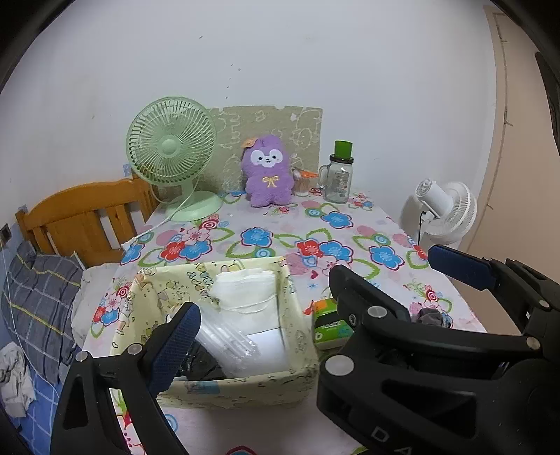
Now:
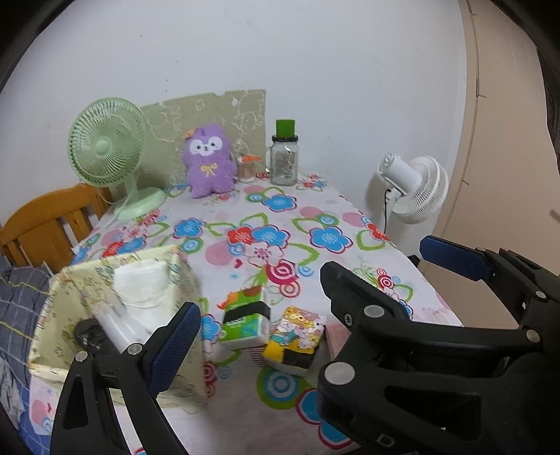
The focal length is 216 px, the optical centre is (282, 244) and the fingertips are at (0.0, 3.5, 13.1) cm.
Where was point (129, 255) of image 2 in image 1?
[232, 262]
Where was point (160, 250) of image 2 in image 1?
[266, 260]
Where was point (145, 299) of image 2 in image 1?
[248, 305]
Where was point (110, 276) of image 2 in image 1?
[203, 281]
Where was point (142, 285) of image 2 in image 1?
[249, 293]
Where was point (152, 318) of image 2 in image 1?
[250, 323]
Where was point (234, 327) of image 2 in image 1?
[330, 329]
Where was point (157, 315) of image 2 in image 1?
[256, 320]
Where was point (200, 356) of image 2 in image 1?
[308, 358]
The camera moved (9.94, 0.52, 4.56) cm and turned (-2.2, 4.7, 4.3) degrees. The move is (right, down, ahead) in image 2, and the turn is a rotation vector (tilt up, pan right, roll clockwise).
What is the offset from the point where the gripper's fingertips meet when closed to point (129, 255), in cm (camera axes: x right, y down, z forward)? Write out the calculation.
Match in image 1: (232, 262)
Lens distortion: too large to triangulate
Depth by eye ≈ 20.8 cm
Right of the camera ≈ -18.0 cm
Down from the camera ≈ 1.2 cm
Offset = (right, down, depth) − fingertips = (-18.0, 1.2, 20.8) − (0.0, 3.5, 13.1) = (-18.0, -2.3, 7.7) cm
Would the fingertips close on that exact spot? no
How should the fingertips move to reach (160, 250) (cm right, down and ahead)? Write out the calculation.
Match in image 1: (266, 260)
Lens distortion: too large to triangulate
Depth by eye ≈ 21.8 cm
Right of the camera ≈ -13.9 cm
Down from the camera ≈ 0.7 cm
Offset = (right, down, depth) − fingertips = (-13.9, 0.7, 21.8) − (0.0, 3.5, 13.1) = (-13.9, -2.8, 8.7) cm
Would the fingertips close on that exact spot? no
